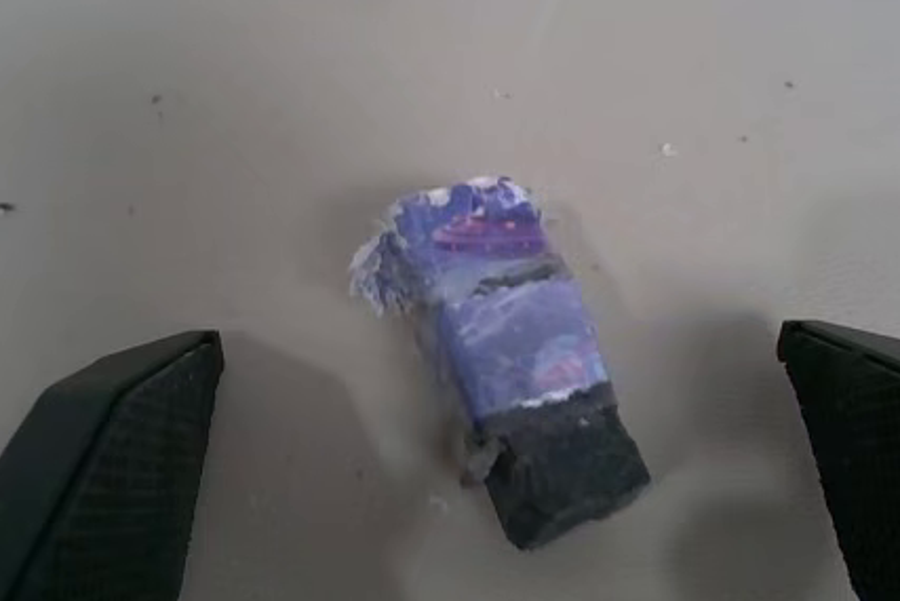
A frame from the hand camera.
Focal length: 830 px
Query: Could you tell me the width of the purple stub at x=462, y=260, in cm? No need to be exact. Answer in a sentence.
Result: That'd be about 2 cm.
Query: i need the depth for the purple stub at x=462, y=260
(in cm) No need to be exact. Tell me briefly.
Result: 10 cm from the camera.
